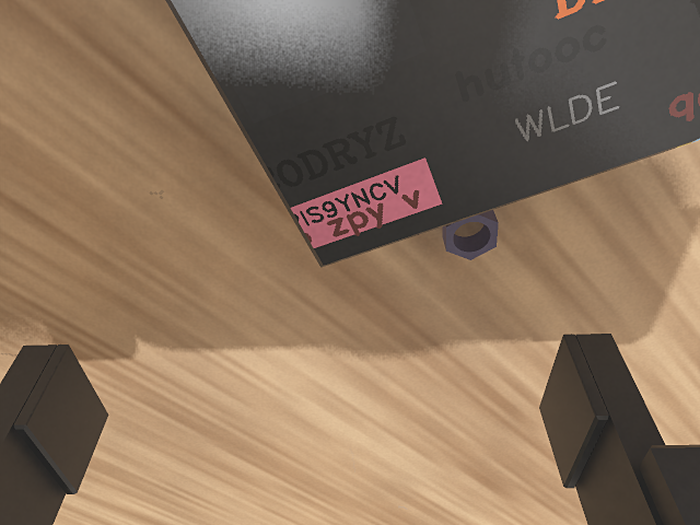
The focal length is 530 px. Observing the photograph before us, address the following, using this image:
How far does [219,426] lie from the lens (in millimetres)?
145

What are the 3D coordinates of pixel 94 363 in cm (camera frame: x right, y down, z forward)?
(-6.2, 2.5, 13.0)

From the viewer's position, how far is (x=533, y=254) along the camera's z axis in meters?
0.11

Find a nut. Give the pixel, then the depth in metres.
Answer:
[474, 241], 0.105 metres

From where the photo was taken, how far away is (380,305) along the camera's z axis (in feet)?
0.39

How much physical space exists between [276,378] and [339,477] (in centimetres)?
4.8

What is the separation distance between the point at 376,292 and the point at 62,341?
7.4cm

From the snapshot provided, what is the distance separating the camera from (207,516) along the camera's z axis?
0.18 m

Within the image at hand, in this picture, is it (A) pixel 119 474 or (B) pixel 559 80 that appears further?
(A) pixel 119 474

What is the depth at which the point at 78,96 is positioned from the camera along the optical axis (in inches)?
3.51

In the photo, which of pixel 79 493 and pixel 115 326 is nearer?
pixel 115 326

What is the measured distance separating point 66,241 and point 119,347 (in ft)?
0.10

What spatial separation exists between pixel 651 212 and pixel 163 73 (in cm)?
9.3

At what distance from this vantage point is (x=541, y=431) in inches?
5.81

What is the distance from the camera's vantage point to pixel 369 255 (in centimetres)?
11.0

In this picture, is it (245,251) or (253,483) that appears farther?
(253,483)

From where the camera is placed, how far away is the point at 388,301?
0.12m

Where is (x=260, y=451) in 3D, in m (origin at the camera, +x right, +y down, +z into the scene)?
(-0.025, 0.054, 0.153)
